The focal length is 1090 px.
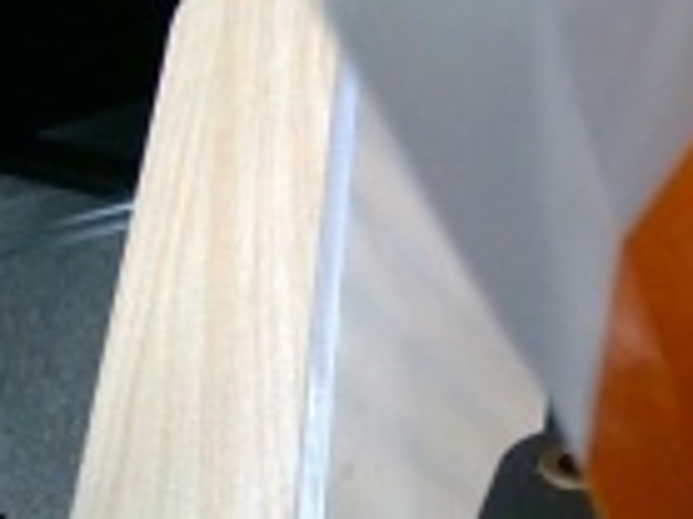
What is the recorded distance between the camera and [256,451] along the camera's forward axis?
25.2cm

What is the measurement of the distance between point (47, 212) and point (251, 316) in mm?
1210

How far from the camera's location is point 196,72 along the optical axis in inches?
13.18

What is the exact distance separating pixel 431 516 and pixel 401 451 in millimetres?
11

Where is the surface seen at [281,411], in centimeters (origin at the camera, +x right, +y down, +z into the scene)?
(-1.3, 3.4, 25.4)

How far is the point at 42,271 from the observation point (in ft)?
4.690

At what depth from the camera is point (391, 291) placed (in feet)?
0.517

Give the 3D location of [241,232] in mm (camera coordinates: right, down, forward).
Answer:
(-25, -7, 290)

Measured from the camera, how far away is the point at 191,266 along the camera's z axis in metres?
0.291

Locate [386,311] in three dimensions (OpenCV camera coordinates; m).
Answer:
(0.006, 0.007, 0.155)

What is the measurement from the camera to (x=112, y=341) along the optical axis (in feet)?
0.942

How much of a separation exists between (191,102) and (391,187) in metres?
0.174

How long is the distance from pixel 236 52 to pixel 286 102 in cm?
3.1

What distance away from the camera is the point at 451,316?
0.582ft

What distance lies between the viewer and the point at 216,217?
0.975 feet

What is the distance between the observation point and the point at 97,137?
4.267 feet
